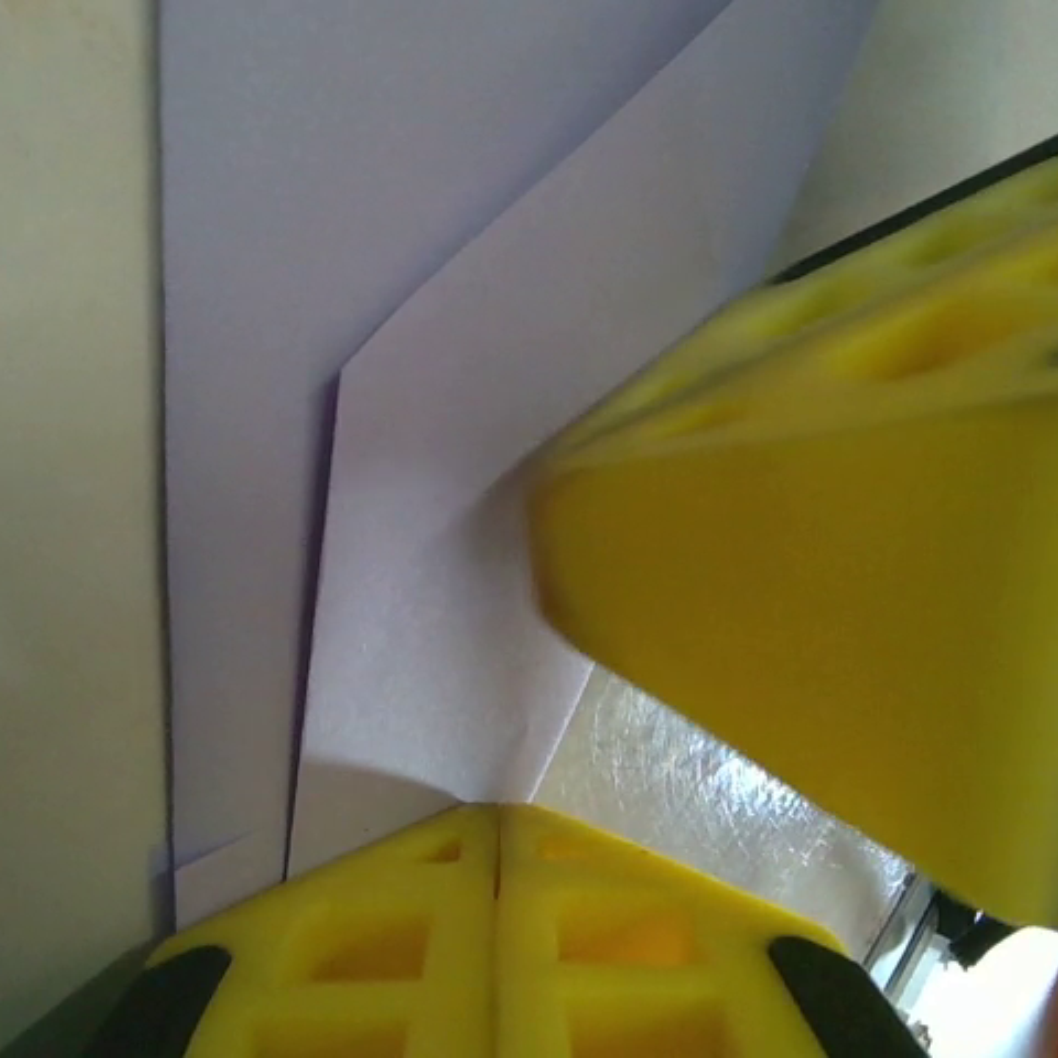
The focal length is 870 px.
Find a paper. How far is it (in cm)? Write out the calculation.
Position in the image: (441, 693)
Endpoints: (318, 862), (660, 74)
Span in the image = √((660 - 318)² + (862 - 74)²) = 859 px
Physical span ≈ 8.5 cm
Depth = focal length · physical span / span in the image = 870 · 8.5 / 859 = 8.6 cm
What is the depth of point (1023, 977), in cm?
44.2
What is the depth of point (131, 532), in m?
0.060
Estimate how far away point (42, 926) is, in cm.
6.2
